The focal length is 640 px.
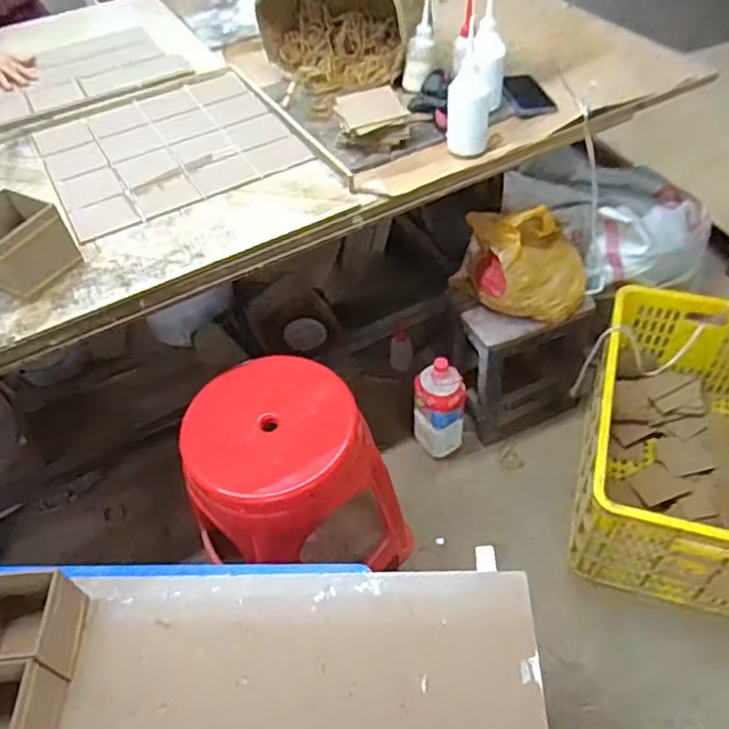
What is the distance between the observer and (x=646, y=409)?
149.3 centimetres

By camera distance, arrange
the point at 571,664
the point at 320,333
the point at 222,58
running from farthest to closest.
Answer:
the point at 320,333 → the point at 222,58 → the point at 571,664

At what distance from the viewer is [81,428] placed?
1.64 m

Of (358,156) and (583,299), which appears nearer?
(358,156)

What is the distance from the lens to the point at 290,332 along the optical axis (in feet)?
5.87

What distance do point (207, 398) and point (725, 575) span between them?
1.00 meters

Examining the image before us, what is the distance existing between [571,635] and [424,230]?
1.08 metres

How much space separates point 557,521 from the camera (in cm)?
144.5

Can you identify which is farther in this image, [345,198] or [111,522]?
[111,522]

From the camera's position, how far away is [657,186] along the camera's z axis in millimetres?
1556

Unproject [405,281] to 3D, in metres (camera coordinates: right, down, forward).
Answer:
(0.118, -0.237, 1.834)

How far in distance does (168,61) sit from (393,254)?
73.5 cm

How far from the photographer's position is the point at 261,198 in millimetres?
1114

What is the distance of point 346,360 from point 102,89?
0.86 m

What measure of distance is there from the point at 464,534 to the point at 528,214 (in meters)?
0.74

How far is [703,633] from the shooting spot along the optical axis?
3.968ft

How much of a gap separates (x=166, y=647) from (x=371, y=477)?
1.406 feet

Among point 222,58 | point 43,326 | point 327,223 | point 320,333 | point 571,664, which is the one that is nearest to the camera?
point 43,326

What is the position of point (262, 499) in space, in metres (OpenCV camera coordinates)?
(-0.164, 0.217, 1.022)

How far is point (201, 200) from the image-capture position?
44.12 inches

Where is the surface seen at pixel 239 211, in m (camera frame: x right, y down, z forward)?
(-0.213, -0.261, 1.098)

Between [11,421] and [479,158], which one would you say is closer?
[479,158]

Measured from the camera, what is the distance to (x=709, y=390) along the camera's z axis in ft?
5.07
